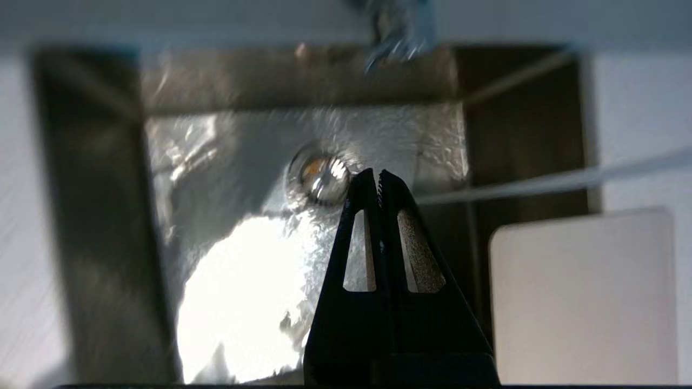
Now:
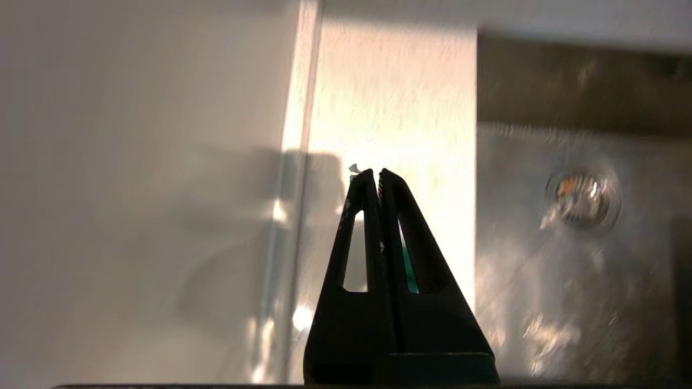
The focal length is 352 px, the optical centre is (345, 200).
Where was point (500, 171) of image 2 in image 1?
[232, 168]
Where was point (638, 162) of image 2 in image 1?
[380, 128]
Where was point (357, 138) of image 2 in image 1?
out of view
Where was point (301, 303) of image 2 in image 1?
out of view
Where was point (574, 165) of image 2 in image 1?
[315, 144]
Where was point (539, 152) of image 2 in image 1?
[272, 138]
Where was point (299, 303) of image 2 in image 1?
out of view
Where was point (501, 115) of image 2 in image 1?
[199, 113]
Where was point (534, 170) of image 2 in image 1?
[271, 159]
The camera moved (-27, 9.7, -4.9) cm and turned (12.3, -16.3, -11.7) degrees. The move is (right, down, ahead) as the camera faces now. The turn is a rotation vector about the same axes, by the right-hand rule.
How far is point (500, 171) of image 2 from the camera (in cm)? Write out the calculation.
Match in image 1: (232, 168)
Lens distortion: small
Corrected for the turn = (232, 168) rotated by (-12.3, 16.3, 11.7) degrees = (336, 232)
Disparity in x = 336 − 500 = -164 px
Pixels from centre = 336 − 345 = -9 px
Depth = (focal length × move right − pixels from centre × move ahead) / disparity = (352 × (-27) − (-9) × (-4.9)) / (-164) = (-9504 − 44.1) / (-164) = -9548.1 / (-164) = 58.2 cm
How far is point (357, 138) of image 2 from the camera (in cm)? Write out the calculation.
Match in image 1: out of view, so can't triangulate
Depth by eye ≈ 31.7 cm
